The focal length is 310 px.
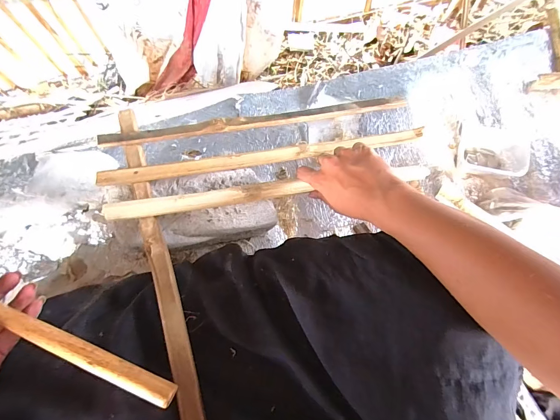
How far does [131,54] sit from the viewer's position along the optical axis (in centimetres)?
103.6

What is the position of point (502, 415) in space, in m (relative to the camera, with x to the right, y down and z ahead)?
(0.186, 0.172, 0.262)

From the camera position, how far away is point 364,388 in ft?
0.941

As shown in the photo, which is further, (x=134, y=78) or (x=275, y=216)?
(x=134, y=78)

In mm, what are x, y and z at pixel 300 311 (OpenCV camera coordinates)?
(22, 106, 329)

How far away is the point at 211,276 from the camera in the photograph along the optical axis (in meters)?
0.413

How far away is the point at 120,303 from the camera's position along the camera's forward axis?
1.317 ft

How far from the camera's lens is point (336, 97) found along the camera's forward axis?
0.618m

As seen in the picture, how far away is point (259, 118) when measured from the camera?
0.508 m

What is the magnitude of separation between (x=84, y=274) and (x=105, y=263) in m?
0.038

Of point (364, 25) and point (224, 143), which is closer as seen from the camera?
point (224, 143)

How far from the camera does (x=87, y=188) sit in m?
0.531

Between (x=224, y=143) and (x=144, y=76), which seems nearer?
(x=224, y=143)

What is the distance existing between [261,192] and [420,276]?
23.0 centimetres

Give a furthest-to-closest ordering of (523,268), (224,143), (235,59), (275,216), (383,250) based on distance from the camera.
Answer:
(235,59)
(224,143)
(275,216)
(383,250)
(523,268)

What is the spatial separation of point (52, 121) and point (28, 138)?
0.142 metres

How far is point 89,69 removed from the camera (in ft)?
4.289

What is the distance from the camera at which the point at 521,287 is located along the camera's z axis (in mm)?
231

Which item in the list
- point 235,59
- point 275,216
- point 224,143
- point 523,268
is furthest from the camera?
point 235,59

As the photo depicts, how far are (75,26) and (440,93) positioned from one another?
1212 mm

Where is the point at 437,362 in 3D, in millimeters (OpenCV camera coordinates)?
(136, 132, 270)

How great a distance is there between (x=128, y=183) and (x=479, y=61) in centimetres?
69.8

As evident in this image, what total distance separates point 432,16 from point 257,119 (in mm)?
1188
